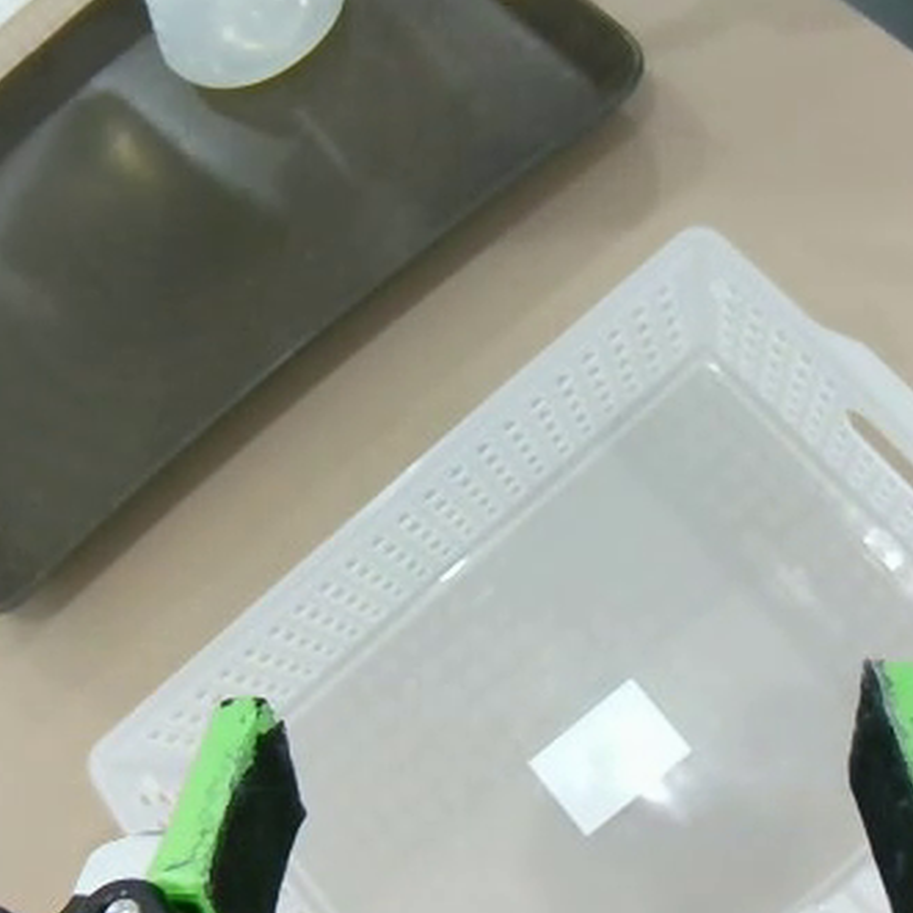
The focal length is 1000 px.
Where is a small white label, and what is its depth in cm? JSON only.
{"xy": [619, 754], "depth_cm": 36.3}
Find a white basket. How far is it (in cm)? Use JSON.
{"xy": [668, 522], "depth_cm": 38.4}
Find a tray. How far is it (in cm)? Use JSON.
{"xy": [122, 244], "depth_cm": 46.3}
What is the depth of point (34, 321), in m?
0.46
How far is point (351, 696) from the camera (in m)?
0.39
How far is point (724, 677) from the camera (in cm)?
36.5
